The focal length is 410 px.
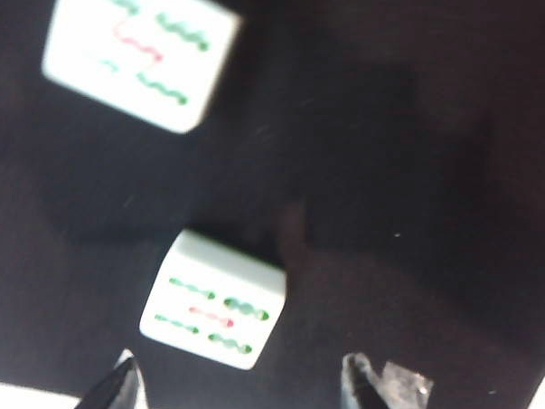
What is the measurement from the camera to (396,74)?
135 millimetres

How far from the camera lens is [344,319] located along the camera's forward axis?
17.1 centimetres

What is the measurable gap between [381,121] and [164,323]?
10.6 centimetres

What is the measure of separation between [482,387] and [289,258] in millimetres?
106

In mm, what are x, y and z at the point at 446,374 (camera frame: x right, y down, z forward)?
(76, 74, 178)

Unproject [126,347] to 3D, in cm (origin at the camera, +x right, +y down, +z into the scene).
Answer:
(-6.4, 6.3, 18.2)

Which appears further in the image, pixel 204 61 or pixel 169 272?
pixel 169 272

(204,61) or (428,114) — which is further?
(428,114)

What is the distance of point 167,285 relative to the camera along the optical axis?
145mm

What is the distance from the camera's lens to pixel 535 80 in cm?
13.3

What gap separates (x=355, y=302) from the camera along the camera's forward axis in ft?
0.549

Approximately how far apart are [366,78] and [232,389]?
0.145m

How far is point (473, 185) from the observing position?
14.7 centimetres

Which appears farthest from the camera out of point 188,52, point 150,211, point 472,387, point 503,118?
point 472,387

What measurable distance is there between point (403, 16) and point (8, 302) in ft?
0.624

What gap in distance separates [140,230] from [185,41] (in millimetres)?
77

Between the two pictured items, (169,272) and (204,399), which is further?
(204,399)

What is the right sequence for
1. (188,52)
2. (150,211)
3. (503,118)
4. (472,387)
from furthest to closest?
(472,387), (150,211), (503,118), (188,52)

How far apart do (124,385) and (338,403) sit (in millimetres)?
129

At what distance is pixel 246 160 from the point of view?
0.149 m

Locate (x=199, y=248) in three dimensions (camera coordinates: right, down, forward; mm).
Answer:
(-26, 16, 148)

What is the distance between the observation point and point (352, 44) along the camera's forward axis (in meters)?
0.133

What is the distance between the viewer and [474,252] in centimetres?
15.6
